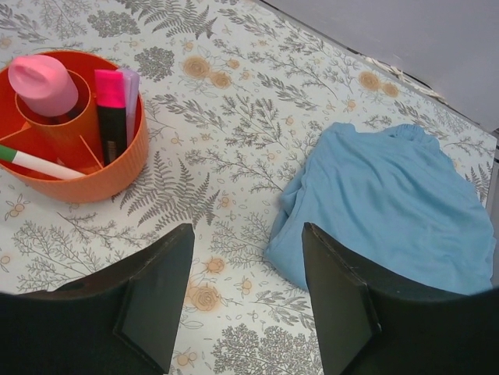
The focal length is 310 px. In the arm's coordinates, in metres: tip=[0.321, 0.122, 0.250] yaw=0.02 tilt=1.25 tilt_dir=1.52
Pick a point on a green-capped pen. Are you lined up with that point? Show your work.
Green-capped pen: pixel (31, 162)
Going straight down, the gripper lands at: (210, 277)
Gap right in the picture ≈ -0.179 m
Gap up in the picture ≈ 0.092 m
Picture right, in the arm's axes = (cos(yaw), sin(yaw)) = (cos(0.02), sin(0.02)) = (1.000, 0.020)
Picture up, in the arm's axes = (-sin(yaw), cos(yaw)) = (-0.020, 1.000)
Move = gap right * picture right + gap up * picture up = -0.179 * (1.000, 0.020) + 0.092 * (-0.020, 1.000) = (-0.181, 0.088) m
Goal = tip + move = (0.321, 0.122) + (-0.181, 0.088) = (0.140, 0.210) m
Length of the move = sqrt((-0.181)^2 + 0.088^2) = 0.201 m
Lined up (within 0.02 m)? 0.201 >= 0.02, so no
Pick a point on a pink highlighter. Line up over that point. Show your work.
Pink highlighter: pixel (111, 98)
Going straight down, the gripper lands at: (210, 277)
Gap right in the picture ≈ -0.111 m
Gap up in the picture ≈ 0.151 m
Picture right, in the arm's axes = (cos(yaw), sin(yaw)) = (cos(0.02), sin(0.02)) = (1.000, 0.020)
Picture up, in the arm's axes = (-sin(yaw), cos(yaw)) = (-0.020, 1.000)
Move = gap right * picture right + gap up * picture up = -0.111 * (1.000, 0.020) + 0.151 * (-0.020, 1.000) = (-0.114, 0.149) m
Goal = tip + move = (0.321, 0.122) + (-0.114, 0.149) = (0.207, 0.271) m
Length of the move = sqrt((-0.114)^2 + 0.149^2) = 0.188 m
Lined up before moving (within 0.02 m)? 0.188 >= 0.02, so no
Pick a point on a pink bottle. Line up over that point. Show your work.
Pink bottle: pixel (43, 82)
Going straight down, the gripper lands at: (210, 277)
Gap right in the picture ≈ -0.149 m
Gap up in the picture ≈ 0.129 m
Picture right, in the arm's axes = (cos(yaw), sin(yaw)) = (cos(0.02), sin(0.02)) = (1.000, 0.020)
Picture up, in the arm's axes = (-sin(yaw), cos(yaw)) = (-0.020, 1.000)
Move = gap right * picture right + gap up * picture up = -0.149 * (1.000, 0.020) + 0.129 * (-0.020, 1.000) = (-0.152, 0.126) m
Goal = tip + move = (0.321, 0.122) + (-0.152, 0.126) = (0.169, 0.248) m
Length of the move = sqrt((-0.152)^2 + 0.126^2) = 0.197 m
Lined up before moving (within 0.02 m)? 0.197 >= 0.02, so no
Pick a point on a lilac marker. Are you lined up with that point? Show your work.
Lilac marker: pixel (130, 90)
Going straight down, the gripper lands at: (210, 277)
Gap right in the picture ≈ -0.096 m
Gap up in the picture ≈ 0.166 m
Picture right, in the arm's axes = (cos(yaw), sin(yaw)) = (cos(0.02), sin(0.02)) = (1.000, 0.020)
Picture up, in the arm's axes = (-sin(yaw), cos(yaw)) = (-0.020, 1.000)
Move = gap right * picture right + gap up * picture up = -0.096 * (1.000, 0.020) + 0.166 * (-0.020, 1.000) = (-0.099, 0.164) m
Goal = tip + move = (0.321, 0.122) + (-0.099, 0.164) = (0.222, 0.286) m
Length of the move = sqrt((-0.099)^2 + 0.164^2) = 0.192 m
Lined up (within 0.02 m)? 0.192 >= 0.02, so no
